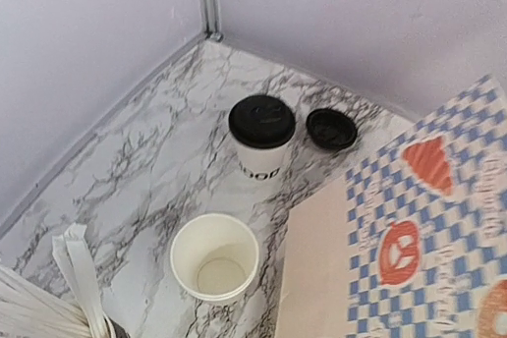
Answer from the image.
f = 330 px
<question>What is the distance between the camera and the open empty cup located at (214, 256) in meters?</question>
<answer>0.419</answer>
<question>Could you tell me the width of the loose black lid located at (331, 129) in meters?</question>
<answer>0.089</answer>
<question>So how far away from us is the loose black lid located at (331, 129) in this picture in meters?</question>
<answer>0.542</answer>
